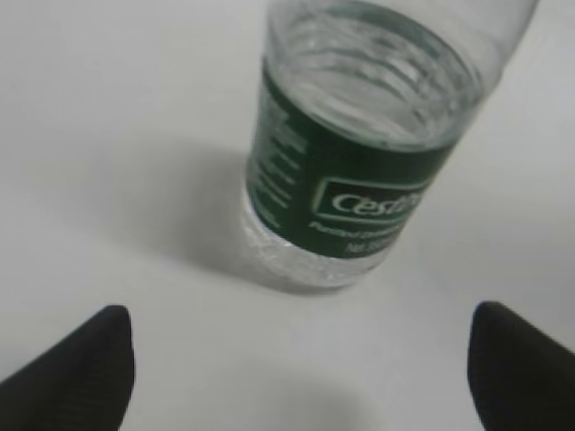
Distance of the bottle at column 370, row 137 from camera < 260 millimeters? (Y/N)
Y

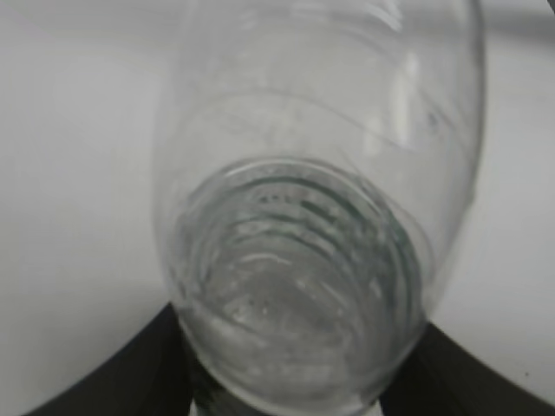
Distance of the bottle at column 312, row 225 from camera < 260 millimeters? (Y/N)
Y

